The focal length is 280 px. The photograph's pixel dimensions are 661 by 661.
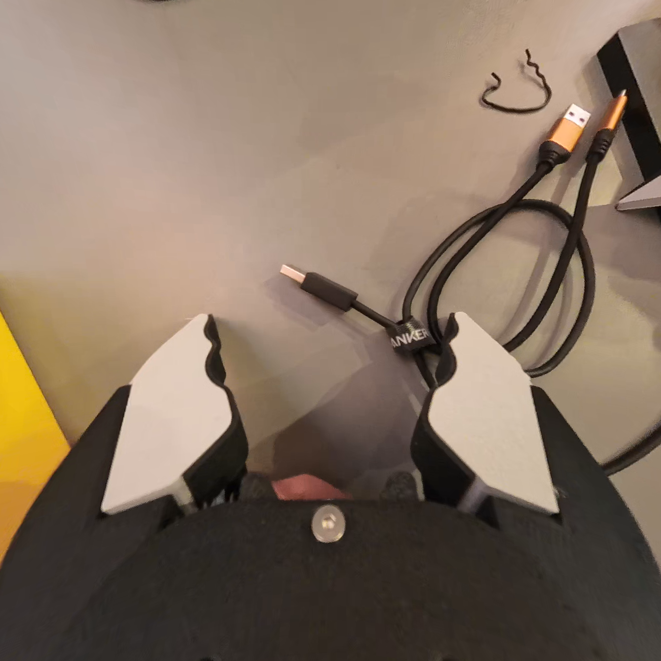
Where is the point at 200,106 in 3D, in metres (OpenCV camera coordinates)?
(-0.070, -0.120, 0.149)

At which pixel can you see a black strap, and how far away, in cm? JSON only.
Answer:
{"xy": [409, 337], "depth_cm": 12.5}

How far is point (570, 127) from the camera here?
0.14 meters

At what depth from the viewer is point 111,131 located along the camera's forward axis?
148 millimetres

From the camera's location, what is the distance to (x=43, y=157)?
0.481 ft

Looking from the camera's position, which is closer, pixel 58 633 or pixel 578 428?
pixel 58 633

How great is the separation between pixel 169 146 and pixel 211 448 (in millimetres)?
160

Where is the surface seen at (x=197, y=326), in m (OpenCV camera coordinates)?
(-0.052, -0.002, 0.109)

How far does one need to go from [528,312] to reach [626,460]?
3.18 inches

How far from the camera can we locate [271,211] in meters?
0.14

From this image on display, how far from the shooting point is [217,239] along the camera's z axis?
0.14 m

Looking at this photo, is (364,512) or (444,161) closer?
(364,512)

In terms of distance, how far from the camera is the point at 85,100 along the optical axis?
0.489 ft

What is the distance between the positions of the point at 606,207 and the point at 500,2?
0.416ft

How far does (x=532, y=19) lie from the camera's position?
0.496 feet

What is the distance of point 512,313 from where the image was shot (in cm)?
13.9
